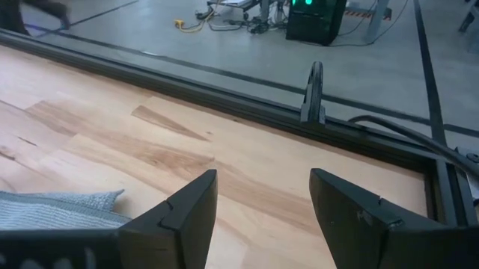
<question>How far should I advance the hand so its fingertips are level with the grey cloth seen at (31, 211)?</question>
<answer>About 4.4 centimetres.</answer>
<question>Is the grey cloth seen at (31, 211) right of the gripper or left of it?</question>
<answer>Left.</answer>
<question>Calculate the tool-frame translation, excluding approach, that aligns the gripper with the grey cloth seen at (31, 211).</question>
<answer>15.8 centimetres to the left, then 5.4 centimetres down.</answer>
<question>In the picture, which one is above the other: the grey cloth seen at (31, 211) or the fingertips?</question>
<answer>The fingertips.</answer>
